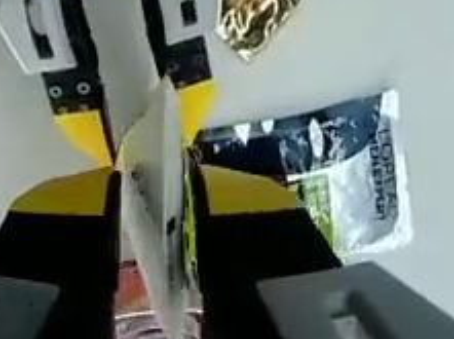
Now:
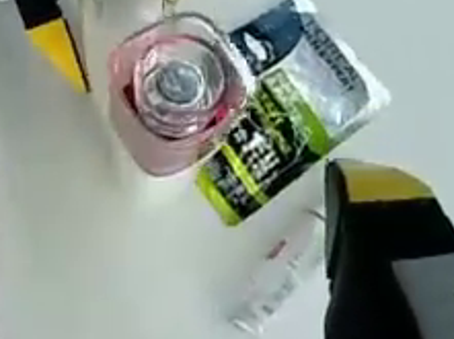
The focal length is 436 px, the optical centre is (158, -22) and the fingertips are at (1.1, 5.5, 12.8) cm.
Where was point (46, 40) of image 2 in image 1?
[75, 128]
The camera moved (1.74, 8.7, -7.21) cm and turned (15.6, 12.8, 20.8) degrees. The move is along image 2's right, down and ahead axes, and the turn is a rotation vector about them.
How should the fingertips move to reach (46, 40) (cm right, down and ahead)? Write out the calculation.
Same point in image 1: (75, 128)
Lens distortion: significant, but it mostly cancels in the depth
Without the rotation = (75, 128) rotated by (-15.6, -12.8, -20.8) degrees = (46, 337)
Shift in y = 337 - 40 = 297 px
Pixels from centre = 337 - (-22) = 359 px
Depth = (focal length * move down - pixels from centre * move ahead) / shift = (436 * 8.7 - 359 * (-7.21)) / 297 = (3793.2 - (-2588.39)) / 297 = 6381.59 / 297 = 21.5 cm
Right of the camera ~ -5.7 cm
Down from the camera ~ 3.1 cm
From the fingertips = (right, down, depth) - fingertips = (-5.7, 3.1, 21.5) - (1.1, 5.5, 12.8) = (-6.8, -2.4, 8.7) cm
Between the fingers? no
